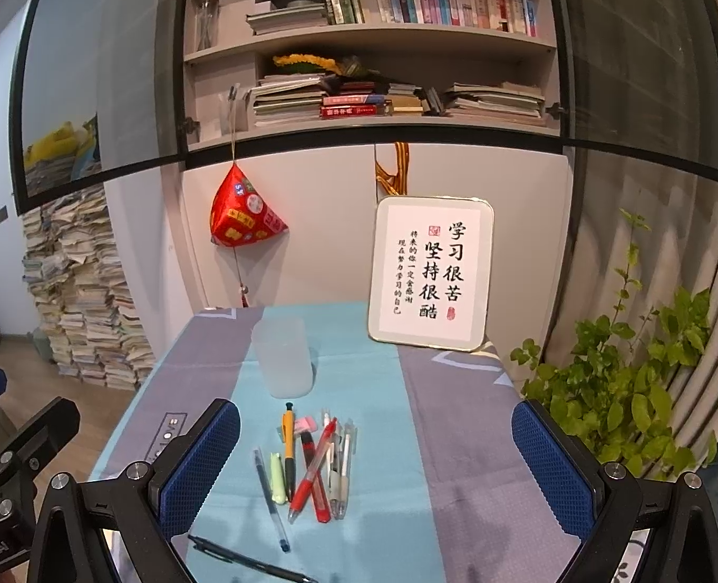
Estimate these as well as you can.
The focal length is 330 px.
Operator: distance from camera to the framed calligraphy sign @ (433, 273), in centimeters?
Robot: I'd say 50.0 centimeters.
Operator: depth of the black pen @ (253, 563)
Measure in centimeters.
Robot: Close to 20.9 centimeters.
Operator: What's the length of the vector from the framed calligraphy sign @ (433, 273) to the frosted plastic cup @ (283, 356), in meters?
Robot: Roughly 0.260 meters.
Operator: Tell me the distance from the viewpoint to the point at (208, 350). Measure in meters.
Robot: 0.532 meters or so.
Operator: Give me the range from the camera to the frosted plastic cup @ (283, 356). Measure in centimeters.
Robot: 39.2 centimeters from the camera.
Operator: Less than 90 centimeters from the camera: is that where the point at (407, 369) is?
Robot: yes
